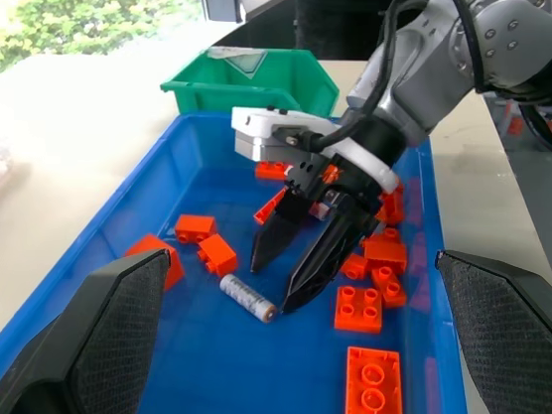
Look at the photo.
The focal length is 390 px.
**Question:** From what you can see, is the orange brick @ (359,305) narrow enough to fit between fingers opened to 4 centimetres? Answer yes or no.
**Answer:** yes

**Question:** In this photo, with respect to the orange brick @ (359,305), does the silver battery appear left or right?
**Answer:** left

